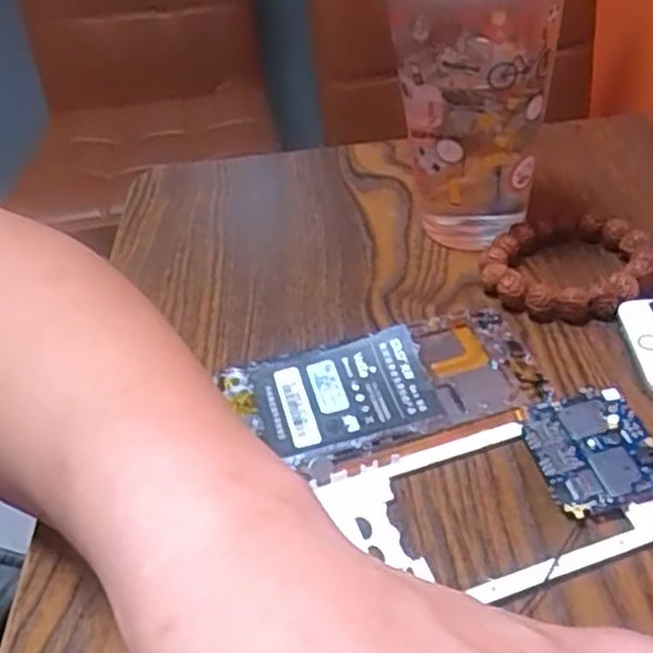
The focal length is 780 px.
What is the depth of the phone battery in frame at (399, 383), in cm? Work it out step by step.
Edge pixels: (251, 428), (530, 355)
Actual span ≈ 12.3 cm
Span in the image = √((530 - 251)² + (428 - 355)²) = 288 px
Distance from the camera = focal length × actual span / span in the image = 780 × 12.3 / 288 = 33.3 cm
